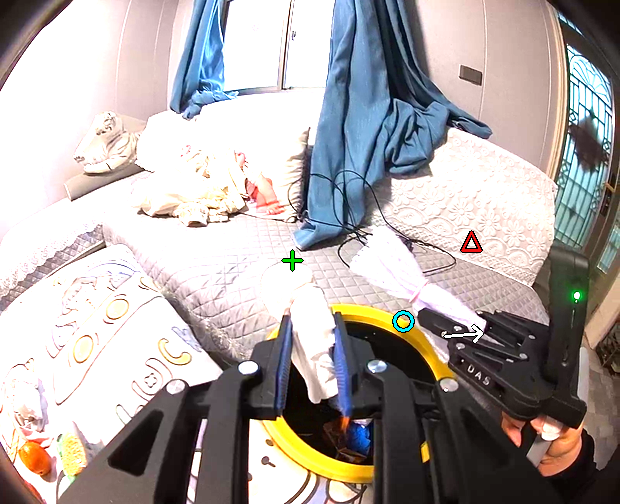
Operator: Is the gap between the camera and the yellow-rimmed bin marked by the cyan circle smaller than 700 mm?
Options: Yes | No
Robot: Yes
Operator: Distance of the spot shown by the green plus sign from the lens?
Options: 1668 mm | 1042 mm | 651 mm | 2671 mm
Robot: 651 mm
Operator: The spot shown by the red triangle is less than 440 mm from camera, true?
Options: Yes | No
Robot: No
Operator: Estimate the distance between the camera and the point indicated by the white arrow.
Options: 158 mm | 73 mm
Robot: 158 mm
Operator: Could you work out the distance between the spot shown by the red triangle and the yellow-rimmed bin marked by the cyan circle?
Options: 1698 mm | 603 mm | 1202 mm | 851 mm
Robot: 603 mm
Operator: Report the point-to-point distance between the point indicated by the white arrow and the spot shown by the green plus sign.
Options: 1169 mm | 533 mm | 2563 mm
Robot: 533 mm
